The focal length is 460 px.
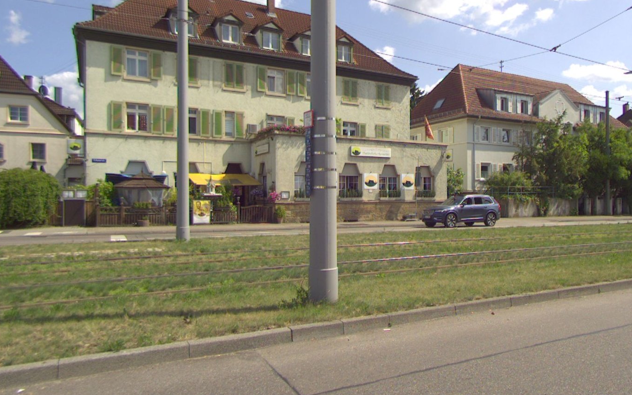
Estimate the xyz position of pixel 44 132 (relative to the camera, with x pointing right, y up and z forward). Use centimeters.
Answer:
(-2318, 540, 4131)

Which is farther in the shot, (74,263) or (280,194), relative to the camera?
(280,194)

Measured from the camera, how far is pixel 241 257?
1002 centimetres

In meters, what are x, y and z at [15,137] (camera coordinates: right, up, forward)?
(-25.13, 4.89, 40.55)

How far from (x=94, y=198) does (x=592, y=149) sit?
38.4 meters

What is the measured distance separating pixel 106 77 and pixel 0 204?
8.99 m

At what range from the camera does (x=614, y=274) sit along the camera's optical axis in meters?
7.45

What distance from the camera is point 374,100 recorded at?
1348 inches

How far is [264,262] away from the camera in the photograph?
9658 millimetres

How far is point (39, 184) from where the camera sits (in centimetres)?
2168

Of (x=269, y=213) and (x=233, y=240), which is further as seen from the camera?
(x=269, y=213)

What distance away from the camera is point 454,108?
38846 millimetres

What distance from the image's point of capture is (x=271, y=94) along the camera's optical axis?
30693mm

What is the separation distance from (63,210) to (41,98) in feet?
76.5

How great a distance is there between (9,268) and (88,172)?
18671 mm

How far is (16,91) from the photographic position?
40.5 meters

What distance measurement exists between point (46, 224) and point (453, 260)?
1932 centimetres

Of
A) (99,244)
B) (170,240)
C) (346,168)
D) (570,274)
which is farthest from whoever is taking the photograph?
(346,168)

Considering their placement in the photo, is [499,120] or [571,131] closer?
[499,120]

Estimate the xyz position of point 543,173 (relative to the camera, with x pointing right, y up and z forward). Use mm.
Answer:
(18657, 1909, 36070)

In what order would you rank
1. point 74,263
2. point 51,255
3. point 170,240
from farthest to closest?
point 170,240 → point 51,255 → point 74,263

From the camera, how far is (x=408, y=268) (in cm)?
845

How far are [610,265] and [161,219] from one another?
800 inches
